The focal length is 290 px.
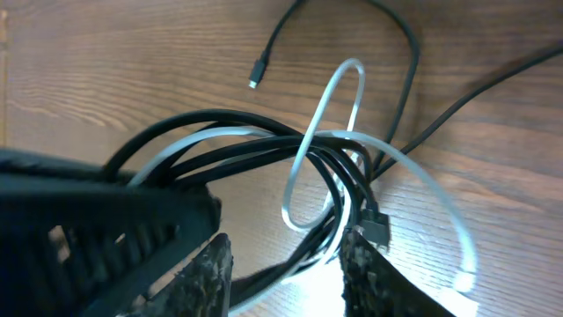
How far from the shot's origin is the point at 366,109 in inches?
9.04

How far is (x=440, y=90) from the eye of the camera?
201mm

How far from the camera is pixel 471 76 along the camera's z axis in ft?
0.63

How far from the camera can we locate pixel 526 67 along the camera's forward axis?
0.576ft

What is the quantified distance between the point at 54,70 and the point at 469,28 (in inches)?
25.30

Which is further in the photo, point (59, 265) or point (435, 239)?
point (435, 239)

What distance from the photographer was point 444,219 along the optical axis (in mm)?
203

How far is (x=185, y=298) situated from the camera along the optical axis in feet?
0.20

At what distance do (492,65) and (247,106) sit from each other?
202mm

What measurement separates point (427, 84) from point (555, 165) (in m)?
0.09

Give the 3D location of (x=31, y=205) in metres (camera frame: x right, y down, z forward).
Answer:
(-0.059, 0.012, 0.068)

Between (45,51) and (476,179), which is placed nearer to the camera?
(476,179)

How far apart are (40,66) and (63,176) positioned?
2.124ft

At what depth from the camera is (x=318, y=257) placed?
0.16 metres

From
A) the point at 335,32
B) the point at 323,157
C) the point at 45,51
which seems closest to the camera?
the point at 323,157

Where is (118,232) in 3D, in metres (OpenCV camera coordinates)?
(-0.047, 0.022, 0.083)

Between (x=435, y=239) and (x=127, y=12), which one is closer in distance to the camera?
(x=435, y=239)

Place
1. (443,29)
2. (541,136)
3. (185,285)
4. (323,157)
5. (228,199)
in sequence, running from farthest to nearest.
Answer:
1. (228,199)
2. (443,29)
3. (541,136)
4. (323,157)
5. (185,285)

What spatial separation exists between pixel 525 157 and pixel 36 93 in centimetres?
76.7

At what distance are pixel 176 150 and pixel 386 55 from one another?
18.6 centimetres

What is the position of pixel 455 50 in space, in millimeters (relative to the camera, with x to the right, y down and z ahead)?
(122, -74, 196)

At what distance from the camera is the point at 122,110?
41.2cm

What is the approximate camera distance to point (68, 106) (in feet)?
1.65
